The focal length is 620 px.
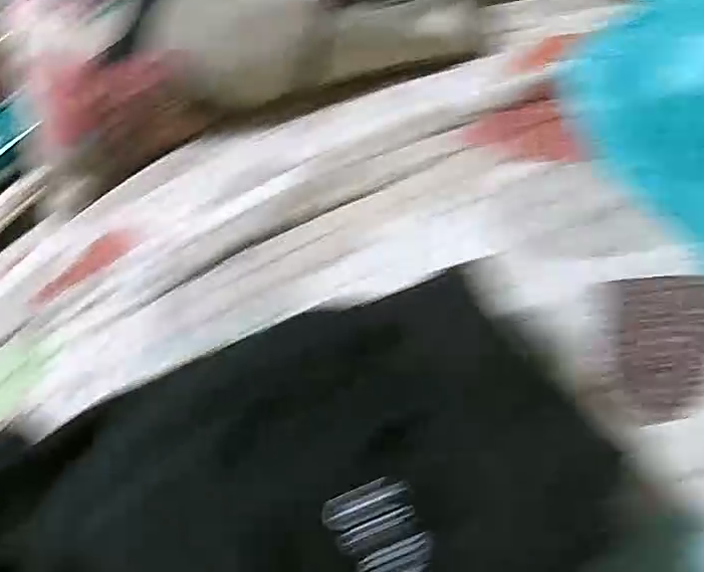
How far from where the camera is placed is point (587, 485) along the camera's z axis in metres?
0.150

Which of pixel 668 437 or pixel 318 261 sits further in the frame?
pixel 318 261

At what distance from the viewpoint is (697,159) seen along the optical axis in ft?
0.706

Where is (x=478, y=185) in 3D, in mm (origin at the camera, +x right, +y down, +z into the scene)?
(66, -55, 321)

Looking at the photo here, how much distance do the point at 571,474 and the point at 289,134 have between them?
346 millimetres

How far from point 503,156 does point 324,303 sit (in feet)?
0.424

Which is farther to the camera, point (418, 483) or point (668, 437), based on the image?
point (668, 437)

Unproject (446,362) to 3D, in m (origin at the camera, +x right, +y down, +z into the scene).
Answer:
(0.029, 0.023, 0.191)

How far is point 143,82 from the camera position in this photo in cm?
44.3

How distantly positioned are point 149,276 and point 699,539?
319 millimetres

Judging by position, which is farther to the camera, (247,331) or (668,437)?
(247,331)

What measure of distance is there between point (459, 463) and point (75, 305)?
30.3cm

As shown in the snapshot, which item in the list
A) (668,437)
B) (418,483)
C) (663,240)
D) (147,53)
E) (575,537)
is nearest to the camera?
(575,537)

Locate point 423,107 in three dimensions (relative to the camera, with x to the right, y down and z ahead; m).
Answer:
(0.046, -0.121, 0.398)

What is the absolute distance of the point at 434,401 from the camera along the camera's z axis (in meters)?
0.181

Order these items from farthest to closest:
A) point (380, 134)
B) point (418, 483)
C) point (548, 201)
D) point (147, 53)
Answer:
point (147, 53), point (380, 134), point (548, 201), point (418, 483)

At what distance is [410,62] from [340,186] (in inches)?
5.83

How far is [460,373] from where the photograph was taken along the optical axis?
0.186 m

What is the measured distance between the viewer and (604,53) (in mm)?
295

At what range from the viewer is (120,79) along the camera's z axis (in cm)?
44.4

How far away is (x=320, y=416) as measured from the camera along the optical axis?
7.51 inches

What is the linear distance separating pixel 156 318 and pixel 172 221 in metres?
0.098

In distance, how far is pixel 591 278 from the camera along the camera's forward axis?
25.0 cm
